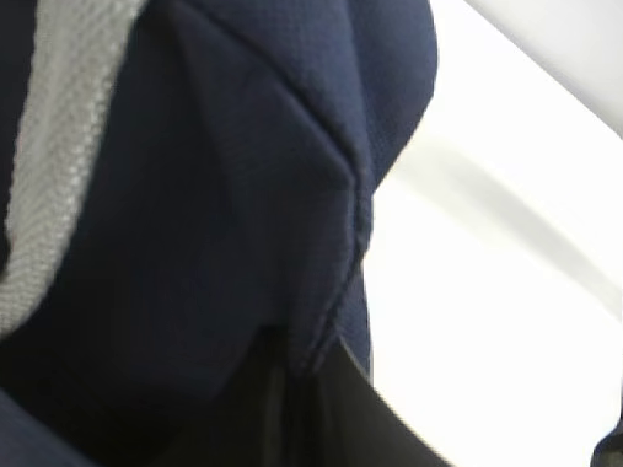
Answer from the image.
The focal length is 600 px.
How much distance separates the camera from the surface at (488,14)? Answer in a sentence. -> In camera coordinates, the surface at (488,14) has a depth of 0.717 metres.
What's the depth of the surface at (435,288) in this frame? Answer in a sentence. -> The range from the camera to the surface at (435,288) is 0.424 metres.
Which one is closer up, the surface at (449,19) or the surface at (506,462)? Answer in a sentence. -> Of the surface at (449,19) and the surface at (506,462), the lower depth value goes to the surface at (506,462).
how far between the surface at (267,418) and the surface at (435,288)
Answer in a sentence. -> Taking depth into account, the surface at (267,418) and the surface at (435,288) are 0.353 metres apart.
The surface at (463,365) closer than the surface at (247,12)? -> No
